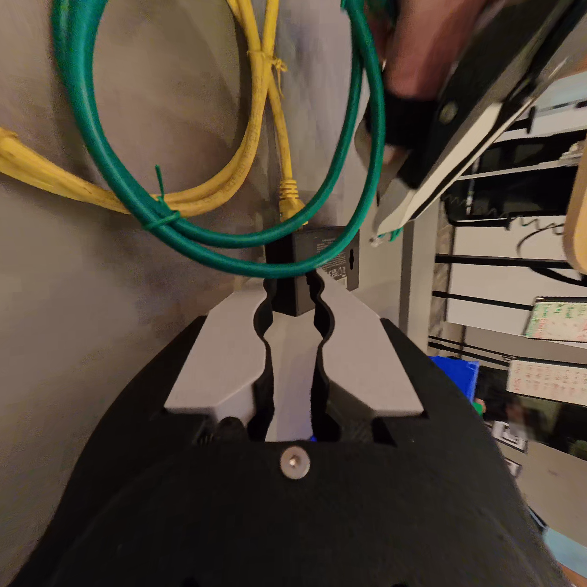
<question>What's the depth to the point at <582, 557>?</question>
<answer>161.3 in</answer>
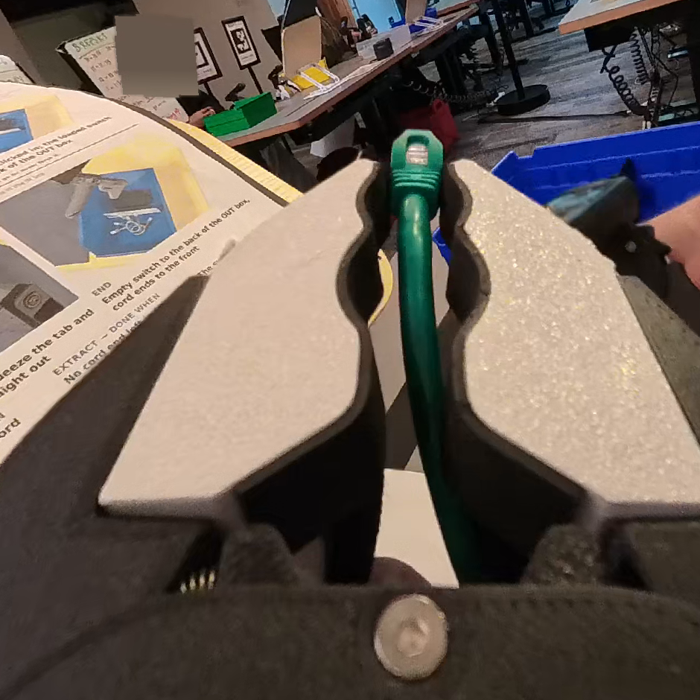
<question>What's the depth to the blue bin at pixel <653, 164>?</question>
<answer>23.4 in</answer>
